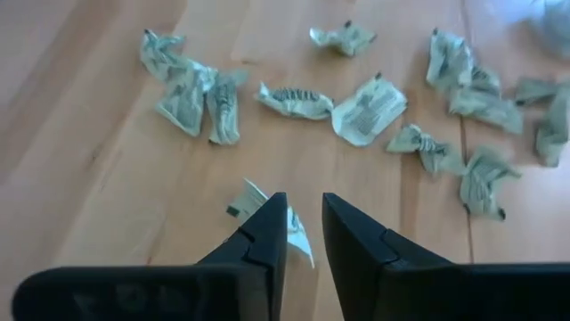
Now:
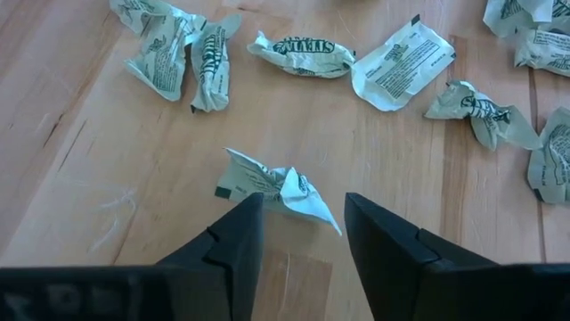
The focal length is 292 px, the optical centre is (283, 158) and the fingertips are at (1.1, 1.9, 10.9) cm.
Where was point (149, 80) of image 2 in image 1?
[175, 119]
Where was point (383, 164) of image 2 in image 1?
[356, 187]
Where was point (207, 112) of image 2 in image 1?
[222, 145]
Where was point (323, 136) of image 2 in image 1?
[311, 166]
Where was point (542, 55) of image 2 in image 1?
[468, 106]
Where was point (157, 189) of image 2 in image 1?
[180, 206]
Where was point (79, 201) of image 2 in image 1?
[118, 215]
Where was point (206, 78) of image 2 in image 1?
[221, 119]
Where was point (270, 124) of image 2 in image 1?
[270, 155]
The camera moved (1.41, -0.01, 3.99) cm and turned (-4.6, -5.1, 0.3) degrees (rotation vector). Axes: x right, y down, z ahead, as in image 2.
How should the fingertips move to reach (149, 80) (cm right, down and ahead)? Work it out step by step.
Same point in image 1: (175, 119)
Lens distortion: small
Corrected for the turn = (175, 119) rotated by (4.6, 5.1, -0.3) degrees = (202, 97)
Parallax in x = 202 − 149 = 53 px
Pixels from centre = 202 − 283 = -81 px
Depth = (focal length × move right − pixels from centre × move ahead) ÷ parallax = (292 × 1.41 − (-81) × 3.99) ÷ 53 = (411.72 − (-323.19)) ÷ 53 = 734.91 ÷ 53 = 13.9 cm
Right of the camera = (x − centre x) × depth ÷ focal length = (149 − 283) × 13.9 ÷ 292 = -6.4 cm
Down from the camera = (y − centre y) × depth ÷ focal length = (80 − 158) × 13.9 ÷ 292 = -3.7 cm
Offset = (right, down, depth) − fingertips = (-6.4, -3.7, 13.9) − (1.1, 1.9, 10.9) = (-7.5, -5.6, 3.0) cm
Would the fingertips close on that exact spot? no
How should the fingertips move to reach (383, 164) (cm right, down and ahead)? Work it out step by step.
Same point in image 1: (356, 187)
Lens distortion: small
Corrected for the turn = (356, 187) rotated by (4.6, 5.1, -0.3) degrees = (384, 163)
Parallax in x = 384 − 383 = 1 px, too small to triangulate
Depth by eye ≈ 13.6 cm
Right of the camera = (x − centre x) × depth ÷ focal length = (383 − 283) × 13.6 ÷ 292 = 4.7 cm
Down from the camera = (y − centre y) × depth ÷ focal length = (164 − 158) × 13.6 ÷ 292 = 0.3 cm
Offset = (right, down, depth) − fingertips = (4.7, 0.3, 13.6) − (1.1, 1.9, 10.9) = (3.6, -1.6, 2.7) cm
Would the fingertips close on that exact spot? no
